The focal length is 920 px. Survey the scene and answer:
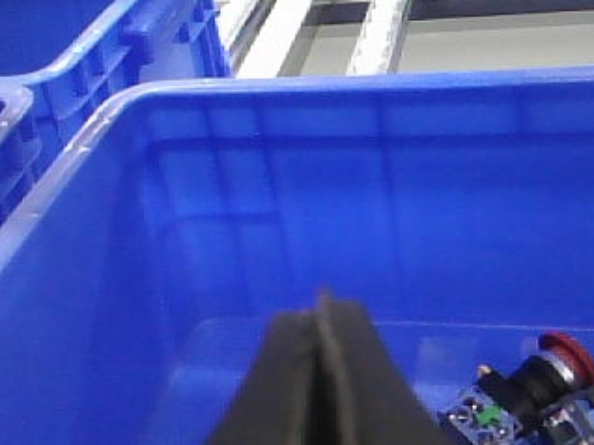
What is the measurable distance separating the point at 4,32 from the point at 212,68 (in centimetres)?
22.4

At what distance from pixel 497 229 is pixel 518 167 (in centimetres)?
4.0

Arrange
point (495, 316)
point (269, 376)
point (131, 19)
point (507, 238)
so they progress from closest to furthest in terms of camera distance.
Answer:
1. point (269, 376)
2. point (507, 238)
3. point (495, 316)
4. point (131, 19)

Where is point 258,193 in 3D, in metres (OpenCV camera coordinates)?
(-0.021, -0.016, 0.507)

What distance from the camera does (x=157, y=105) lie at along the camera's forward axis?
0.487 meters

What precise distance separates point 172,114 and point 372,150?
0.108 m

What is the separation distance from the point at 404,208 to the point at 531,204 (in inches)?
2.59

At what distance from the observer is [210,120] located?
486 millimetres

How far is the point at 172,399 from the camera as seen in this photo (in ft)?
1.722

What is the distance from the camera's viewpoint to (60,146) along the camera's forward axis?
0.536 metres

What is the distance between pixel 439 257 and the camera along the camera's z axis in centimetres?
51.0

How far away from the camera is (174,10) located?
661mm

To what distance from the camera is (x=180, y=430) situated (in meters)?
0.507

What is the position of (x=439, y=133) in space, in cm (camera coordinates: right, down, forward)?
(7.2, -4.5, 46.3)

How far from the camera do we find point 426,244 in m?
0.506

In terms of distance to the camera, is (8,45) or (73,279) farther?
(8,45)

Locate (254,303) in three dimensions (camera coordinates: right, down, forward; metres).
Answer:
(-0.025, 0.048, 0.556)

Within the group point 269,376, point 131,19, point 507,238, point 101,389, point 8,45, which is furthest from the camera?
point 8,45

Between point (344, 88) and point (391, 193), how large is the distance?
66 millimetres

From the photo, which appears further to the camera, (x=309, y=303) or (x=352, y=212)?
(x=309, y=303)

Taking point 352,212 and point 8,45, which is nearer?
point 352,212

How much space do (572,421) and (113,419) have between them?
220 mm

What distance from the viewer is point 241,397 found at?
0.304ft
